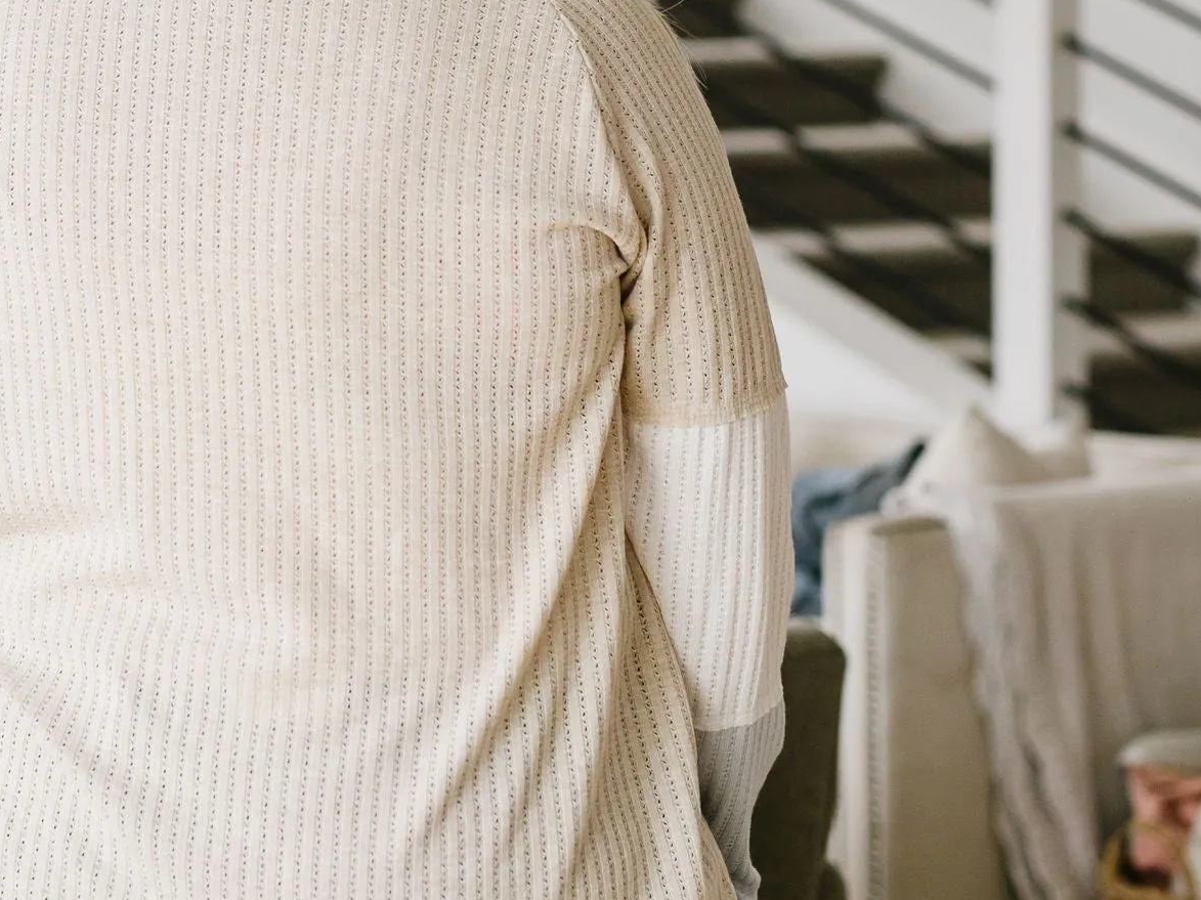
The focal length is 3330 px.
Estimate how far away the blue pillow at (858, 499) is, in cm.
411.3
